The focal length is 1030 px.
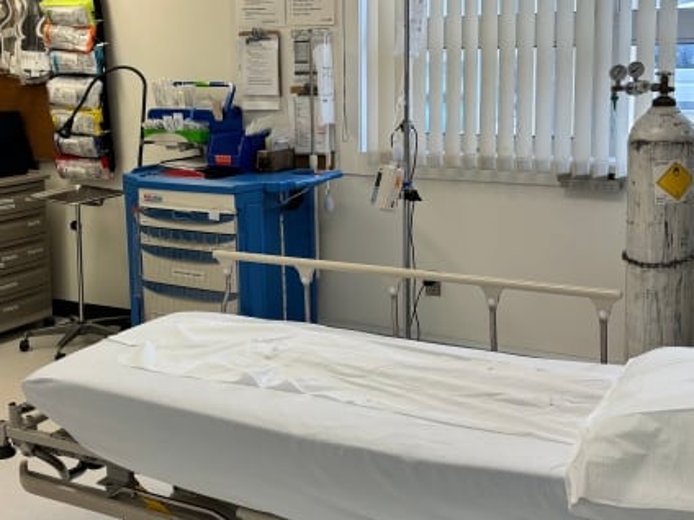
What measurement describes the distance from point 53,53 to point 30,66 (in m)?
0.20

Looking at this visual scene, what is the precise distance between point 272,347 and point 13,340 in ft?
9.90

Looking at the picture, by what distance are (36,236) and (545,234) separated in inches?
109

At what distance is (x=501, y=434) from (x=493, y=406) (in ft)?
0.69

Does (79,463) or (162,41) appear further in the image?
(162,41)

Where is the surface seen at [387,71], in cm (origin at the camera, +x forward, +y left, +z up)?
(463, -18, 84)

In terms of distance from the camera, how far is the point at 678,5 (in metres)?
3.96

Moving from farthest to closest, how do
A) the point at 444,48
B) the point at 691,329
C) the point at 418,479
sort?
the point at 444,48, the point at 691,329, the point at 418,479

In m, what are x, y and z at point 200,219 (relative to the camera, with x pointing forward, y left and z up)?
(4.53, 0.65, 0.18)

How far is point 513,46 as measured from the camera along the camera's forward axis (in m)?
4.26

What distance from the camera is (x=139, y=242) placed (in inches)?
187

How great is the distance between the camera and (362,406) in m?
2.44

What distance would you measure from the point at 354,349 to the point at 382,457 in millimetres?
717

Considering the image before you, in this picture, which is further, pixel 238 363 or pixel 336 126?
pixel 336 126

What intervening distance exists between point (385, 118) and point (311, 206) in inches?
21.6

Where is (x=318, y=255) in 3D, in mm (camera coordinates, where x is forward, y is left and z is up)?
(4989, 139, 19)

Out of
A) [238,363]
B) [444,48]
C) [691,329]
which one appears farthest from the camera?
[444,48]

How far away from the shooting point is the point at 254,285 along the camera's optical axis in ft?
14.5

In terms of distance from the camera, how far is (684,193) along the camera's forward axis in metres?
3.62

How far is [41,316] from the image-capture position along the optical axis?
18.5 ft

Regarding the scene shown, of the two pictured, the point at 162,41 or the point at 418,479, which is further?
the point at 162,41

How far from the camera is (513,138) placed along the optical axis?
4345mm

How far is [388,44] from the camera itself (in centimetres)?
460
